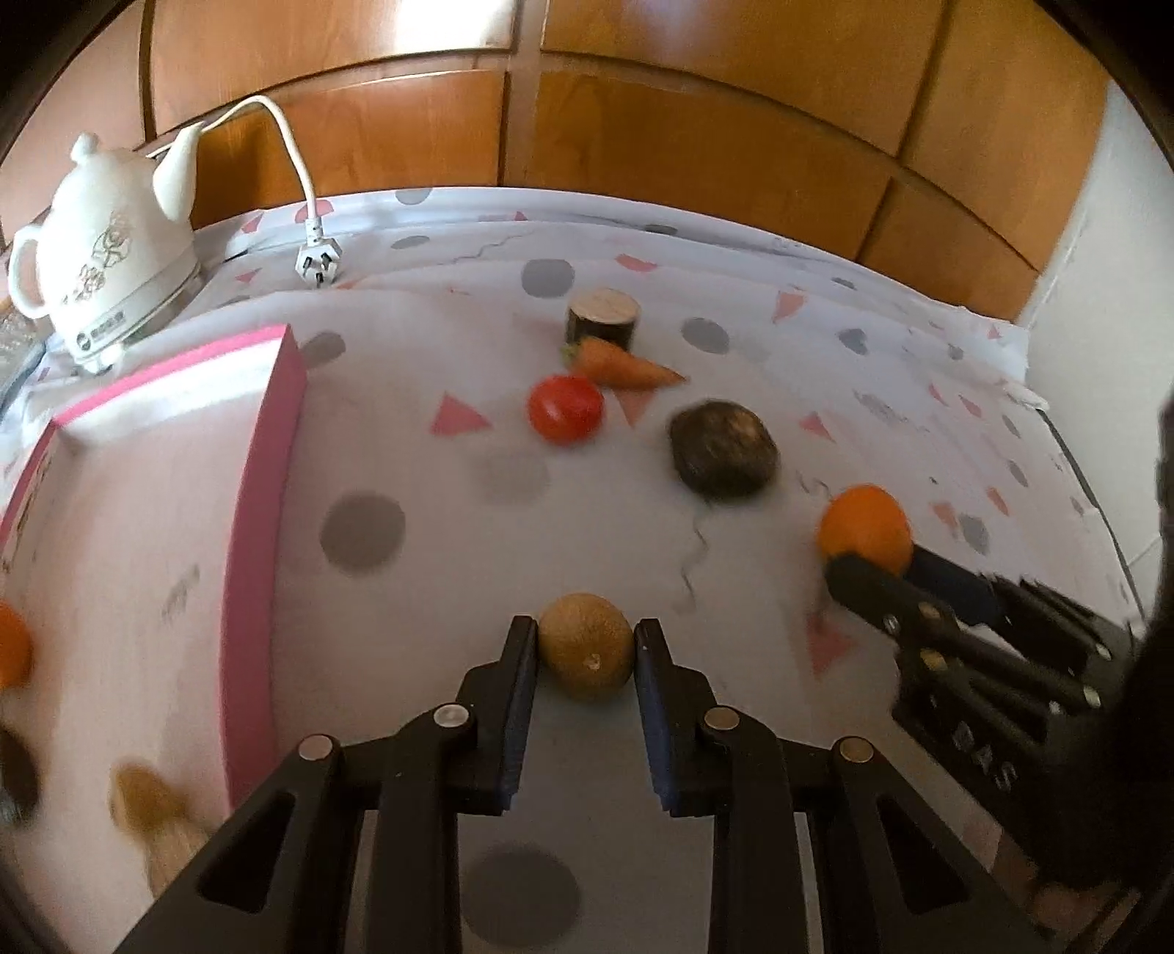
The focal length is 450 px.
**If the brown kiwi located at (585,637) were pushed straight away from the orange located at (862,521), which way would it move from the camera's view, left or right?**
left

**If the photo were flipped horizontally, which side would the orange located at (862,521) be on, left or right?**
left

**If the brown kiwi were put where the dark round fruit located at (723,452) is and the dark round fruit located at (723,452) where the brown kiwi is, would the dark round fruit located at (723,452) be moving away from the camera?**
no

